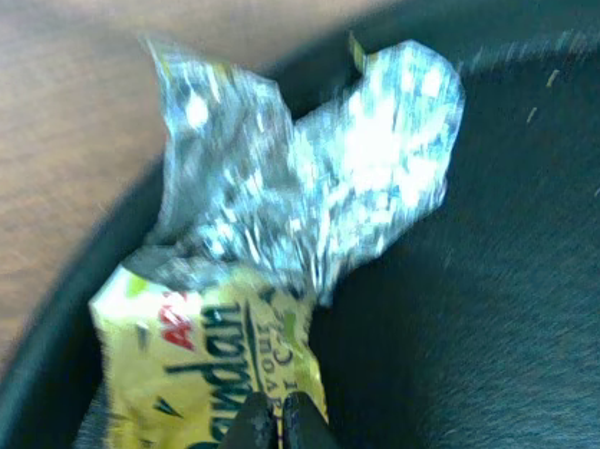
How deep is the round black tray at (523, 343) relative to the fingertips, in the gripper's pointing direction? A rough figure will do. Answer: Approx. 2 centimetres
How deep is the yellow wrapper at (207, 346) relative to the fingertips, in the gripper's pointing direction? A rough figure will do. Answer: Approx. 1 centimetre
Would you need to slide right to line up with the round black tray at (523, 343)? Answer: Yes
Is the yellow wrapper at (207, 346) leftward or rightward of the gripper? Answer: Left
